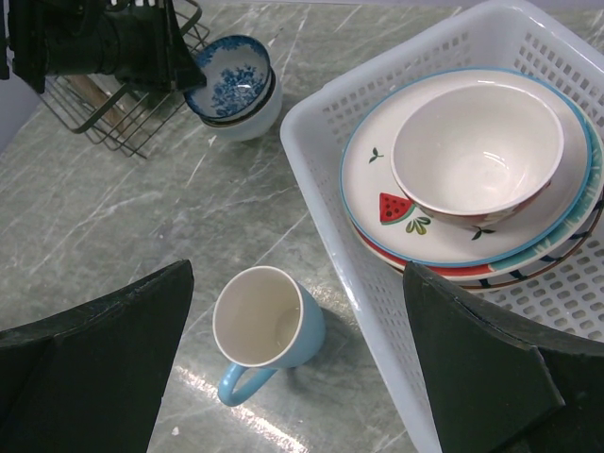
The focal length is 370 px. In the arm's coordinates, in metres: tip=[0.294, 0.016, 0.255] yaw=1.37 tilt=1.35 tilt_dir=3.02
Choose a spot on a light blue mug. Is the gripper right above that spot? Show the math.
Light blue mug: pixel (269, 326)
Where the gripper would land: (366, 332)
Gap right in the image ≈ -0.116 m
Gap up in the image ≈ 0.026 m
Image right, in the arm's axes = (cos(yaw), sin(yaw)) = (cos(1.37), sin(1.37)) = (0.199, 0.980)
Image up, in the arm's axes = (-sin(yaw), cos(yaw)) = (-0.980, 0.199)
Move = gap right × image right + gap up × image up = -0.116 × (0.199, 0.980) + 0.026 × (-0.980, 0.199) = (-0.049, -0.109) m
Goal = tip + move = (0.294, 0.016) + (-0.049, -0.109) = (0.245, -0.093) m
Distance to move = √((-0.049)² + (-0.109)²) = 0.120 m
Lined up (within 0.02 m)? 0.120 ≥ 0.02, so no
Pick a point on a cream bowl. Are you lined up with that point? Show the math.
Cream bowl: pixel (477, 151)
Where the gripper would land: (366, 332)
Gap right in the image ≈ 0.098 m
Gap up in the image ≈ 0.134 m
Image right, in the arm's axes = (cos(yaw), sin(yaw)) = (cos(1.37), sin(1.37)) = (0.199, 0.980)
Image up, in the arm's axes = (-sin(yaw), cos(yaw)) = (-0.980, 0.199)
Move = gap right × image right + gap up × image up = 0.098 × (0.199, 0.980) + 0.134 × (-0.980, 0.199) = (-0.112, 0.123) m
Goal = tip + move = (0.294, 0.016) + (-0.112, 0.123) = (0.182, 0.139) m
Distance to move = √((-0.112)² + 0.123²) = 0.166 m
Lined up (within 0.02 m)? 0.166 ≥ 0.02, so no
